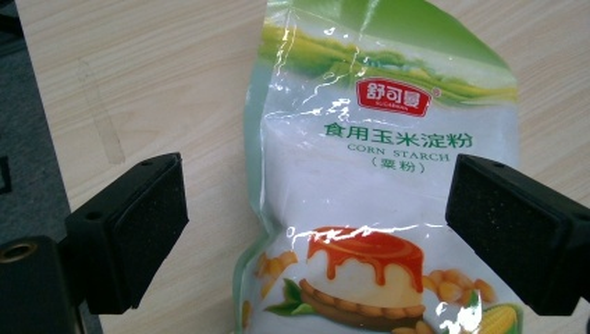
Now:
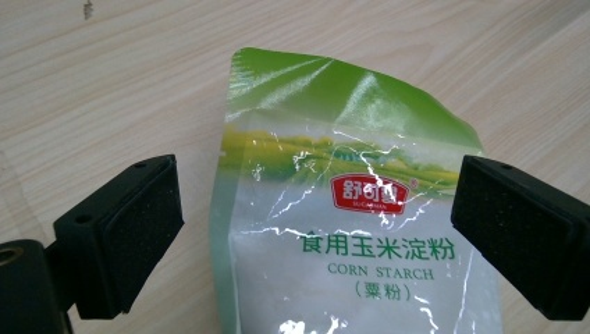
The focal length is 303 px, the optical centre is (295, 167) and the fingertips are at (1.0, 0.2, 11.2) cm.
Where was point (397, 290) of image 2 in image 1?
[412, 165]
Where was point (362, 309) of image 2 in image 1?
[376, 174]
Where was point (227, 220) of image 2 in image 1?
[261, 104]
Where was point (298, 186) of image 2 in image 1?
[326, 83]
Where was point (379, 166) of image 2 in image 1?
[402, 73]
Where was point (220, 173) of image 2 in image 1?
[258, 61]
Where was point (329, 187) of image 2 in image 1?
[354, 88]
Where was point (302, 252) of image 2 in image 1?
[325, 135]
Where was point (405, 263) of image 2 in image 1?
[422, 149]
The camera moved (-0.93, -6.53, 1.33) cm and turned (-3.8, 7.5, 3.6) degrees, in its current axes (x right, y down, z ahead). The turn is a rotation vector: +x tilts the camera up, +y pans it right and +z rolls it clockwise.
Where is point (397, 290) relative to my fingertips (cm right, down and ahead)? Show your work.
Match in image 1: (412, 165)
Lens distortion: small
Without the rotation = (412, 165) rotated by (3.8, -7.5, -3.6) degrees = (368, 139)
Parallax in y = 139 - 290 = -151 px
Pixels from centre = 139 - 167 = -28 px
Depth = (focal length · move down - pixels from centre · move ahead) / parallax = (303 · (-6.53) - (-28) · 1.33) / (-151) = (-1978.59 - (-37.24)) / (-151) = -1941.35 / (-151) = 12.9 cm
Right of the camera = (x - centre x) · depth / focal length = (397 - 295) · 12.9 / 303 = 4.3 cm
Down from the camera = (y - centre y) · depth / focal length = (290 - 167) · 12.9 / 303 = 5.2 cm
Offset = (right, down, depth) - fingertips = (4.3, 5.2, 12.9) - (1.0, 0.2, 11.2) = (3.3, 5.0, 1.7) cm
Would closing now pinch that exact spot? no
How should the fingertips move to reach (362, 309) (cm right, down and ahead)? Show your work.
Match in image 1: (376, 174)
Lens distortion: small
Without the rotation = (376, 174) rotated by (3.8, -7.5, -3.6) degrees = (334, 150)
Parallax in y = 150 - 309 = -159 px
Pixels from centre = 150 - 167 = -17 px
Depth = (focal length · move down - pixels from centre · move ahead) / parallax = (303 · (-6.53) - (-17) · 1.33) / (-159) = (-1978.59 - (-22.61)) / (-159) = -1955.98 / (-159) = 12.3 cm
Right of the camera = (x - centre x) · depth / focal length = (362 - 295) · 12.3 / 303 = 2.7 cm
Down from the camera = (y - centre y) · depth / focal length = (309 - 167) · 12.3 / 303 = 5.8 cm
Offset = (right, down, depth) - fingertips = (2.7, 5.8, 12.3) - (1.0, 0.2, 11.2) = (1.7, 5.6, 1.1) cm
Would closing now pinch that exact spot? no
